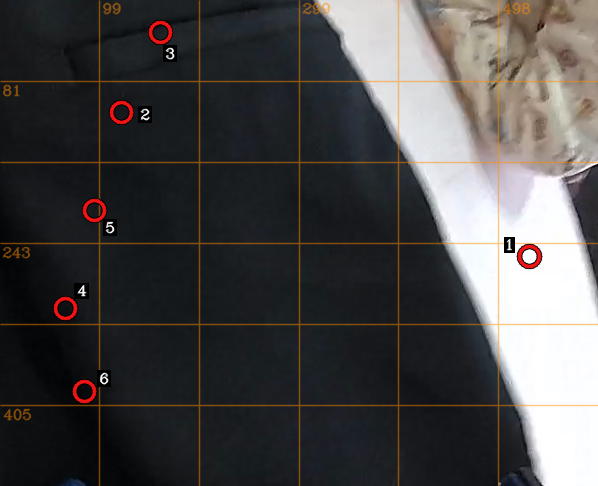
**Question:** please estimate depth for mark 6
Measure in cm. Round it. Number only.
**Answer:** 10

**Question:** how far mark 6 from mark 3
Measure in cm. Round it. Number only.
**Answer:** 8

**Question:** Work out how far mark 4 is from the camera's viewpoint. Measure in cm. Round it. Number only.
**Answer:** 10

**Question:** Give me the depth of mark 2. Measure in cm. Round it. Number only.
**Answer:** 11

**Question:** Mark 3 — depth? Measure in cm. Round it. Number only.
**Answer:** 12

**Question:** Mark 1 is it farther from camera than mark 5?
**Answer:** yes

